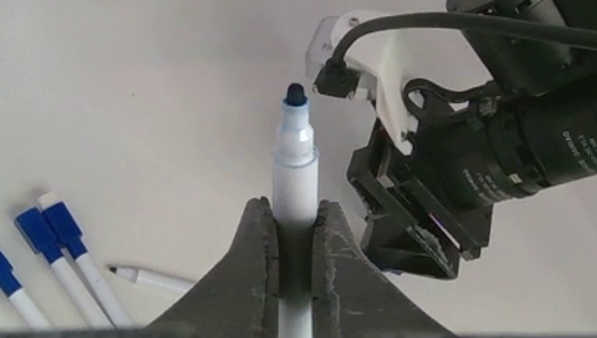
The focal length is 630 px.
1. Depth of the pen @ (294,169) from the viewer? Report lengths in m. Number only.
0.117
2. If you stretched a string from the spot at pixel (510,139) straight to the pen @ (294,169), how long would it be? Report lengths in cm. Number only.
22.9
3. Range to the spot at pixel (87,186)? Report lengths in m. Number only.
0.391
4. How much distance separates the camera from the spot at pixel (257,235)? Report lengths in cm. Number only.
11.8
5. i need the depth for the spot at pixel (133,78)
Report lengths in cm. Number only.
43.7
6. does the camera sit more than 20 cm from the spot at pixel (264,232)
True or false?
False
